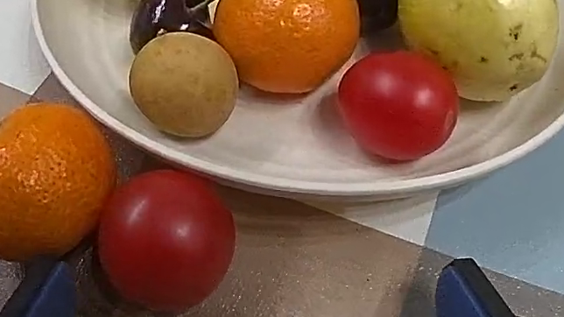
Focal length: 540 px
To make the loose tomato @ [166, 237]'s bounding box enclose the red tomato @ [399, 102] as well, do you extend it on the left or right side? Right.
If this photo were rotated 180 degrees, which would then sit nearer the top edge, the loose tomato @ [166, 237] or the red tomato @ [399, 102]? The loose tomato.
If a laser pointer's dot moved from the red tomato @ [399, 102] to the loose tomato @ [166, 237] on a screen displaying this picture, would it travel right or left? Left.
